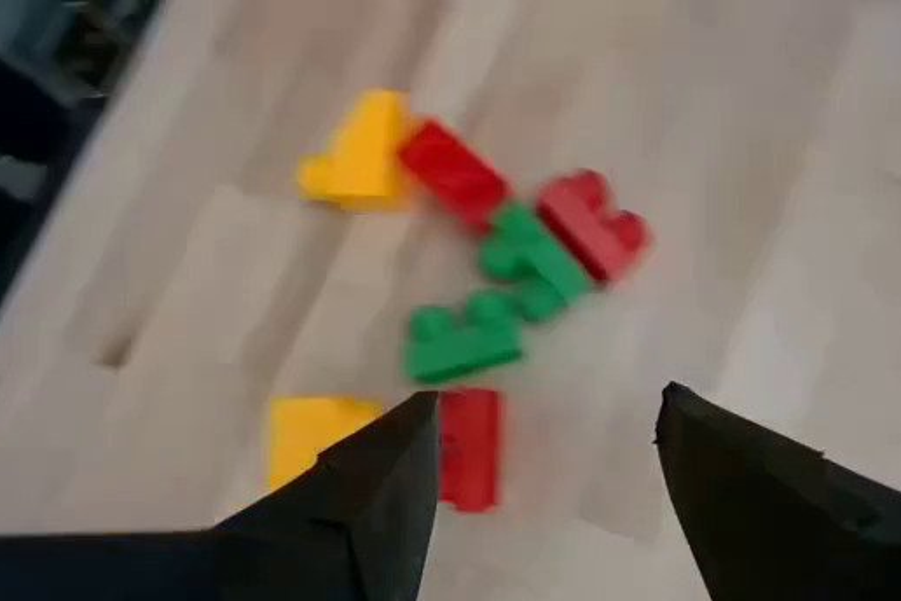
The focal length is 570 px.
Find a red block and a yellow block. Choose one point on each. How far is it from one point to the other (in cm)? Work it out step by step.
Red block: at (442, 163), depth ~ 30.6 cm
Yellow block: at (351, 177), depth ~ 31.5 cm
Difference across the image ~ 5.2 cm
Depth difference = 31.5 - 30.6 = 0.9 cm
Straight-line distance = sqrt(difference across the image**2 + depth difference**2) = sqrt(5.2**2 + 0.9**2) = 5.3 cm
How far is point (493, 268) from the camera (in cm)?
30.9
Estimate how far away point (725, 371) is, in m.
0.315
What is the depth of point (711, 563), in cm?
8.5
